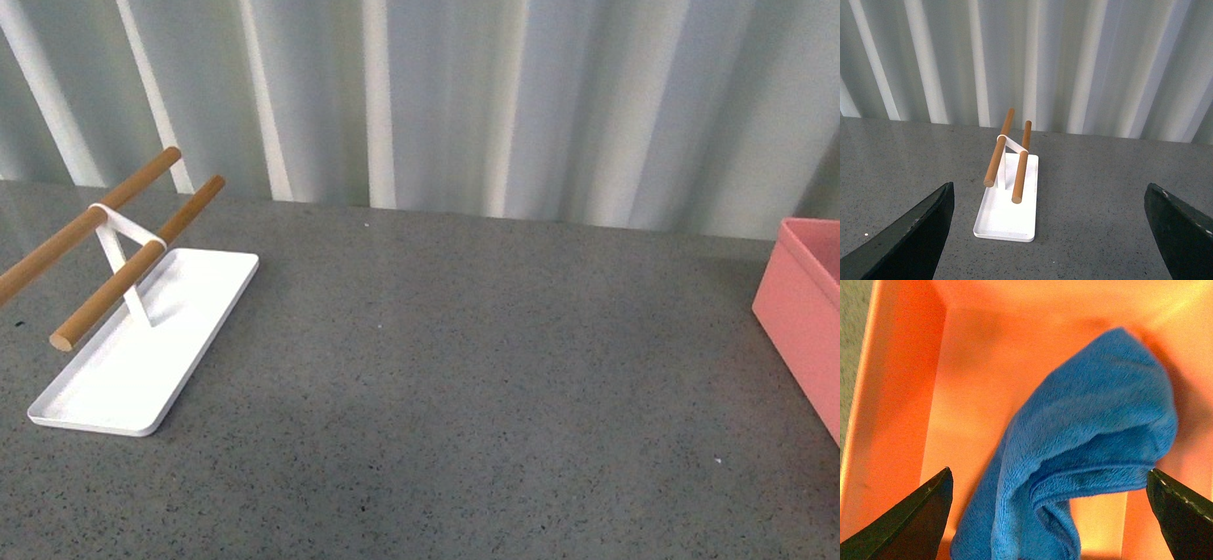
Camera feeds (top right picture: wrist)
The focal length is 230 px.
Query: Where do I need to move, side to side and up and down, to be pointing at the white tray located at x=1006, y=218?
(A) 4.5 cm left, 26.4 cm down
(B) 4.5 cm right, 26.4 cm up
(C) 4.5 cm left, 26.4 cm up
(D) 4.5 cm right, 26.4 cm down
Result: A
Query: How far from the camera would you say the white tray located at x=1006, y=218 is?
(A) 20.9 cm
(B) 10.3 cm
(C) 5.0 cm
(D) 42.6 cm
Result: D
